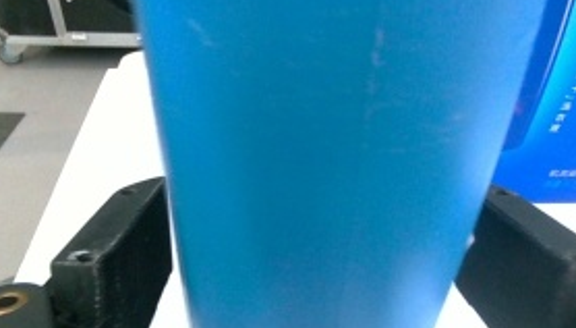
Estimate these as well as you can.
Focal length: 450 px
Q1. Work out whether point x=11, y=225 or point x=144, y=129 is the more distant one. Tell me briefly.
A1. Looks like point x=11, y=225.

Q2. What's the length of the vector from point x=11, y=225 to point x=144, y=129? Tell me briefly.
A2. Somewhere around 102.4 centimeters.

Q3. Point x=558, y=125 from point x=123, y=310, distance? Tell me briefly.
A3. Around 28.0 centimeters, point to point.

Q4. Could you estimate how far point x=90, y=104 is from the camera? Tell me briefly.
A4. Close to 166.9 centimeters.

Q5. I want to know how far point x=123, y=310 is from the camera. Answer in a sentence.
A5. It's about 7.4 centimeters away.

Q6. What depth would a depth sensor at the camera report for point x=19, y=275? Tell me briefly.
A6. Close to 23.6 centimeters.

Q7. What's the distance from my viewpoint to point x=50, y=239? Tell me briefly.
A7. Maybe 25.8 centimeters.

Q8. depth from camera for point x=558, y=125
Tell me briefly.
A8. Estimated at 27.5 centimeters.

